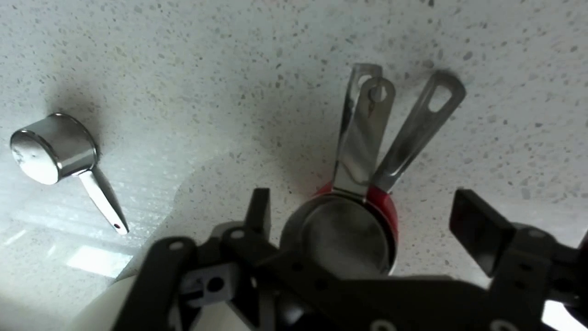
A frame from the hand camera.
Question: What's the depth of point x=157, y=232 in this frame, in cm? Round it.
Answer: Depth: 31 centimetres.

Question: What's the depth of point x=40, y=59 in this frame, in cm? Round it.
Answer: Roughly 25 centimetres.

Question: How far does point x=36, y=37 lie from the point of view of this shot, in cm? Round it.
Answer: Depth: 24 centimetres.

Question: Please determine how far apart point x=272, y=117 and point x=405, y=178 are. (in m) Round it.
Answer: I get 0.09 metres.

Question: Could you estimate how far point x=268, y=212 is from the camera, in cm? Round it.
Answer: Approximately 14 centimetres.

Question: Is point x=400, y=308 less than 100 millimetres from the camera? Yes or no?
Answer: yes

